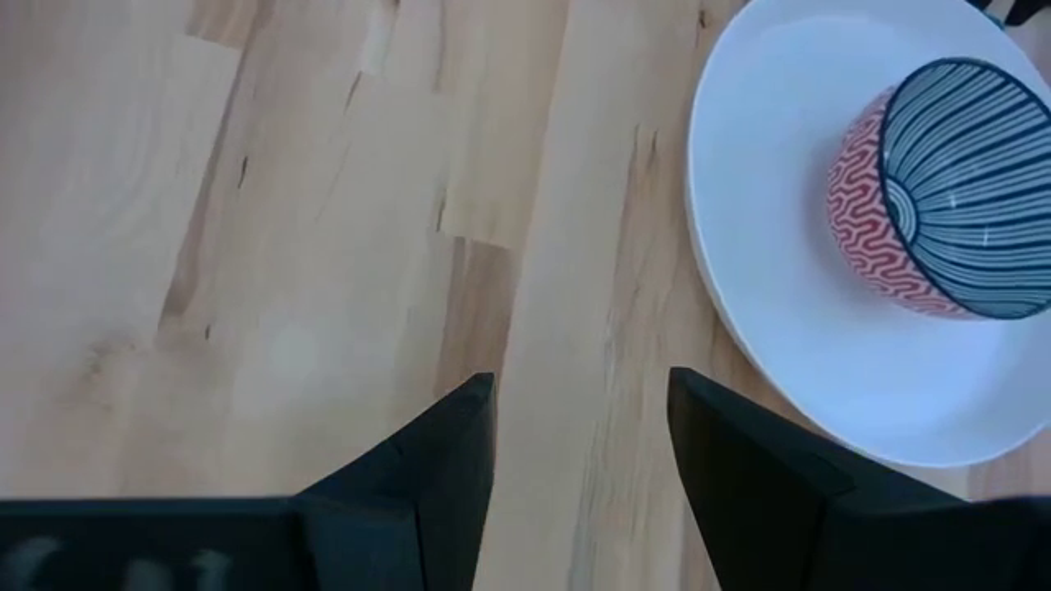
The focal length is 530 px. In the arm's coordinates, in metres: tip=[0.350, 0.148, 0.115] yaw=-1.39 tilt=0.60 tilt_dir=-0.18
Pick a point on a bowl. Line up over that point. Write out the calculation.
Bowl: pixel (940, 174)
Spot straight below the gripper: (489, 404)
Offset right in the picture ≈ 0.236 m
Offset up in the picture ≈ 0.119 m
Picture right, in the arm's axes = (cos(yaw), sin(yaw)) = (cos(-1.39), sin(-1.39)) = (0.180, -0.984)
Picture up, in the arm's axes = (-sin(yaw), cos(yaw)) = (0.984, 0.180)
Move = offset right × picture right + offset up × picture up = 0.236 × (0.180, -0.984) + 0.119 × (0.984, 0.180) = (0.160, -0.211) m
Target = tip + move = (0.350, 0.148) + (0.160, -0.211) = (0.510, -0.063) m
Distance to move = √(0.160² + (-0.211)²) = 0.265 m
Lined up before the move (within 0.02 m)? 0.265 ≥ 0.02, so no
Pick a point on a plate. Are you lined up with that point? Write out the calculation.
Plate: pixel (922, 386)
Spot straight below the gripper: (489, 404)
Offset right in the picture ≈ 0.233 m
Offset up in the picture ≈ 0.009 m
Picture right, in the arm's axes = (cos(yaw), sin(yaw)) = (cos(-1.39), sin(-1.39)) = (0.180, -0.984)
Picture up, in the arm's axes = (-sin(yaw), cos(yaw)) = (0.984, 0.180)
Move = offset right × picture right + offset up × picture up = 0.233 × (0.180, -0.984) + 0.009 × (0.984, 0.180) = (0.051, -0.228) m
Target = tip + move = (0.350, 0.148) + (0.051, -0.228) = (0.401, -0.080) m
Distance to move = √(0.051² + (-0.228)²) = 0.234 m
Lined up (within 0.02 m)? 0.234 ≥ 0.02, so no
